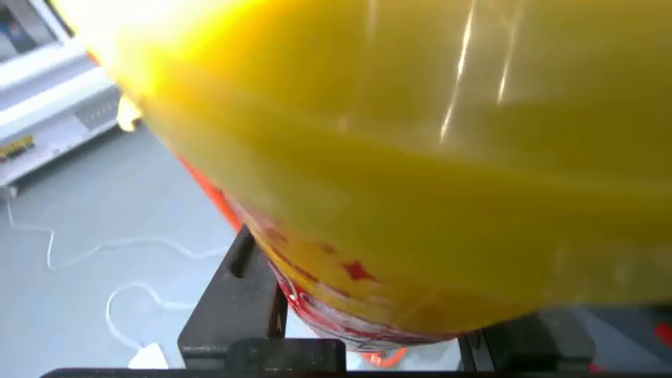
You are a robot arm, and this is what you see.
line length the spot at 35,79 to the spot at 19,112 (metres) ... 0.14
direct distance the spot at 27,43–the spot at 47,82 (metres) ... 0.17
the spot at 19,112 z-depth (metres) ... 1.32
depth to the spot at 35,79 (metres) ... 1.32
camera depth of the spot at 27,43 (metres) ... 1.35
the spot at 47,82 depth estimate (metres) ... 1.36
